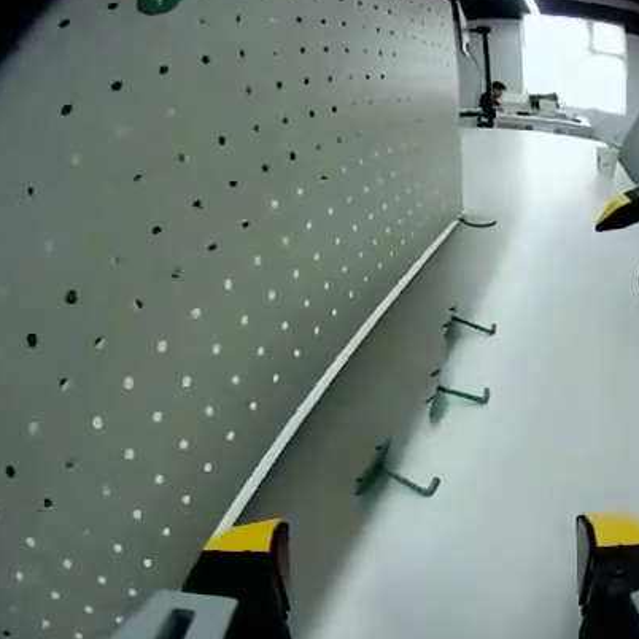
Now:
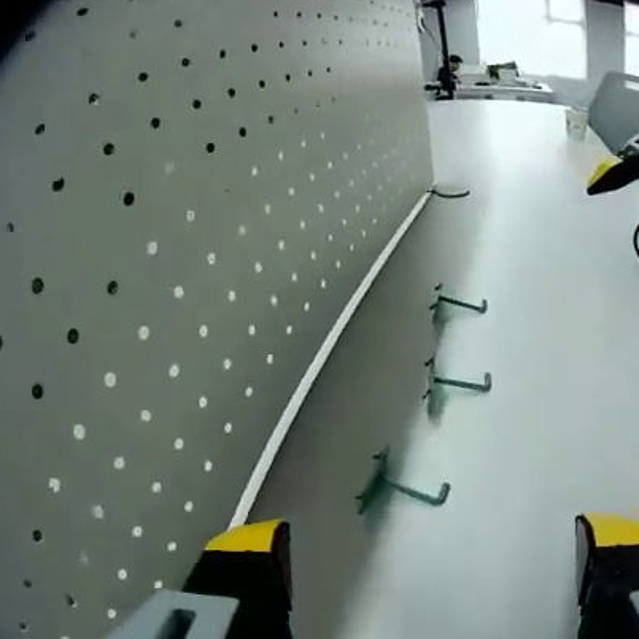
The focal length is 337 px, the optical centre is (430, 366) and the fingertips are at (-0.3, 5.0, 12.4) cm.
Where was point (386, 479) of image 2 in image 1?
[384, 468]
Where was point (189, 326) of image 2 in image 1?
[204, 343]
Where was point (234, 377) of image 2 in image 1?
[240, 391]
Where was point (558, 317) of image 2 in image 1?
[561, 343]
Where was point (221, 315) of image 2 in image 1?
[234, 334]
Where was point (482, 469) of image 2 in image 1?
[476, 470]
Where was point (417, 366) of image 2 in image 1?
[424, 375]
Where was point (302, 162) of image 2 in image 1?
[340, 185]
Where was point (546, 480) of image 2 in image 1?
[532, 486]
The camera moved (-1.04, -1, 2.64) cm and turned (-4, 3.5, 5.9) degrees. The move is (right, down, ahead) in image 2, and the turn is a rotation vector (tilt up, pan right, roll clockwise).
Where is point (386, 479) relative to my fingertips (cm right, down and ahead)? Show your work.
Match in image 1: (384, 468)
Lens distortion: small
With the camera's turn undone = (384, 468) rotated by (4, -3.5, -5.9) degrees = (373, 449)
Parallax in y = 449 - 479 = -30 px
Pixels from centre = 449 - 366 = 83 px
Depth = (focal length × move down - pixels from centre × move ahead) / parallax = (337 × (-1) - 83 × 2.64) / (-30) = (-337 - 219.12) / (-30) = -556.12 / (-30) = 18.5 cm
Right of the camera ≈ -2.6 cm
Down from the camera ≈ 6.5 cm
From the fingertips = (right, down, depth) - fingertips = (-2.6, 6.5, 18.5) - (-0.3, 5.0, 12.4) = (-2.3, 1.5, 6.1) cm
Between the fingers? no
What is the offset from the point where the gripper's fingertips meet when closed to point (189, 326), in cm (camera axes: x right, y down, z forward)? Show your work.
Match in image 1: (204, 343)
Lens distortion: too large to triangulate
Estimated depth ≈ 13.0 cm
Right of the camera ≈ -11.5 cm
Down from the camera ≈ -1.9 cm
From the fingertips = (right, down, depth) - fingertips = (-11.5, -1.9, 13.0) - (-0.3, 5.0, 12.4) = (-11.2, -6.9, 0.6) cm
Between the fingers? no
